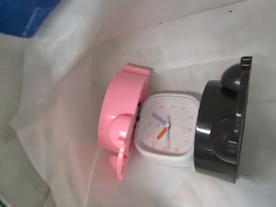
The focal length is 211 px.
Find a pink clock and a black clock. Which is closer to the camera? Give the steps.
Pink clock: pixel (121, 121), depth: about 24.1 cm
Black clock: pixel (221, 128), depth: about 19.3 cm
Comparison: 19.3 < 24.1
Answer: black clock
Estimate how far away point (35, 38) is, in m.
0.127
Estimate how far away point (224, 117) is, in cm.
19.7
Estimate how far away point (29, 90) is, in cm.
15.1
